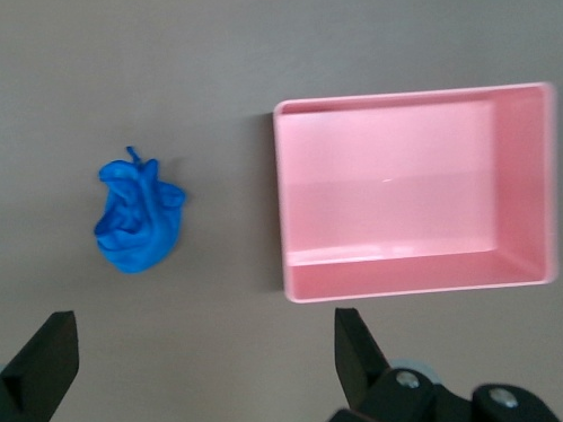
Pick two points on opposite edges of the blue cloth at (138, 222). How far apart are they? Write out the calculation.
True size ≈ 15.3 cm
Edges: (135, 272), (143, 163)
Size in the image = √((143 − 135)² + (272 − 163)²) = 109 px
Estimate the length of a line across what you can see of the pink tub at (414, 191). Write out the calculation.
True size ≈ 25.4 cm
Edges: (413, 93), (426, 291)
Size in the image = √((426 − 413)² + (291 − 93)²) = 198 px
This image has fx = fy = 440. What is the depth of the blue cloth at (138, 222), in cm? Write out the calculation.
Depth = focal length × true size / size in the image = 440 × 15.3 / 109 = 61.8 cm
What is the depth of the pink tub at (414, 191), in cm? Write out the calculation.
Depth = focal length × true size / size in the image = 440 × 25.4 / 198 = 56.4 cm
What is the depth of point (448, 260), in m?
0.602
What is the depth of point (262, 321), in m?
0.622
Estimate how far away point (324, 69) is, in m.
0.590
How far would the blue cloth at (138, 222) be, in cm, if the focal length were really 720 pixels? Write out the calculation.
Depth = focal length × true size / size in the image = 720 × 15.3 / 109 = 101.1 cm
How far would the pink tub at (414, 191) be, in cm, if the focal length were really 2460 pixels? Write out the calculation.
Depth = focal length × true size / size in the image = 2460 × 25.4 / 198 = 315.6 cm
